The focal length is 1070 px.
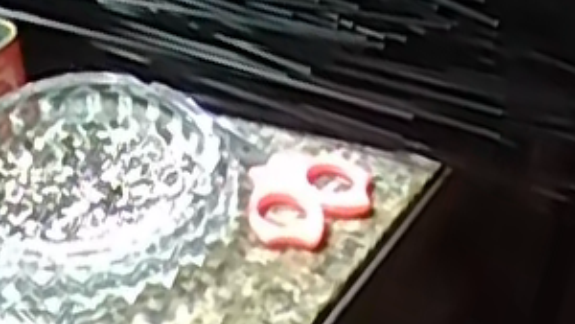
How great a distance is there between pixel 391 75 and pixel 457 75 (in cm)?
3.6

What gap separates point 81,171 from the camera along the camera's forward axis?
1.556 ft

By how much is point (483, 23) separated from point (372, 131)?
0.070 metres

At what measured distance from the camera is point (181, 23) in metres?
0.495

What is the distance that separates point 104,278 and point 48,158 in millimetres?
86

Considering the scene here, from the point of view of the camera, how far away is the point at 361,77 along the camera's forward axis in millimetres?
484

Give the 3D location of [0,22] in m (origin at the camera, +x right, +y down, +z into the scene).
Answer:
(-0.133, -0.065, 0.490)

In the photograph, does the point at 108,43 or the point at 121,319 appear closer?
the point at 121,319

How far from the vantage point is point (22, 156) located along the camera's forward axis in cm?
47.6

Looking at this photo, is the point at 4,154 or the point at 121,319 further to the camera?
the point at 4,154

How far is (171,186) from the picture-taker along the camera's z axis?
0.461 m

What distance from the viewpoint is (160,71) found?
1.662 ft

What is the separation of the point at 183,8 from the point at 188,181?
8.7cm

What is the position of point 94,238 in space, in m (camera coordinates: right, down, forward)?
(-0.079, 0.031, 0.435)

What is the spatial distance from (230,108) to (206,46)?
0.114ft

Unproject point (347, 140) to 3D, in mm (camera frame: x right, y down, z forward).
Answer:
(28, -10, 499)

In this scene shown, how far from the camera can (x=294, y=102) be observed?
496 millimetres

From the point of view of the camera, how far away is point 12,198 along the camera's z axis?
455 mm

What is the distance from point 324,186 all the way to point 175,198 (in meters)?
0.069

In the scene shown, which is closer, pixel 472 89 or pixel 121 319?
pixel 121 319

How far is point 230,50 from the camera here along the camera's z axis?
1.617 ft
